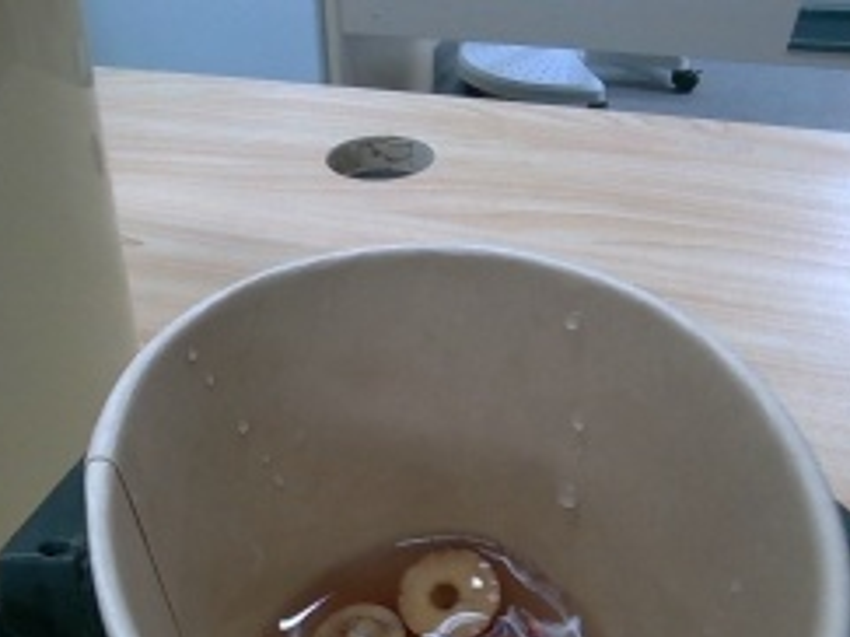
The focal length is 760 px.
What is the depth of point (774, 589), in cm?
7.5
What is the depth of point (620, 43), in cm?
128.9
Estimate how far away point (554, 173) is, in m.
0.330
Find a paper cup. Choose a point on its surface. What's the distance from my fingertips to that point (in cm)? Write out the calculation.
Where the fingertips would meet: at (411, 464), depth: about 11.2 cm
Paper cup: at (407, 393), depth: about 11.8 cm
Forward = object depth - fingertip depth = 11.8 - 11.2 = 0.6 cm
Right of the fingertips: about 0.0 cm
Down from the fingertips: about -1.1 cm
Distance = sqrt(forward^2 + right^2 + down^2) = sqrt(0.6^2 + 0.0^2 + (-1.1)^2) = 1.3 cm
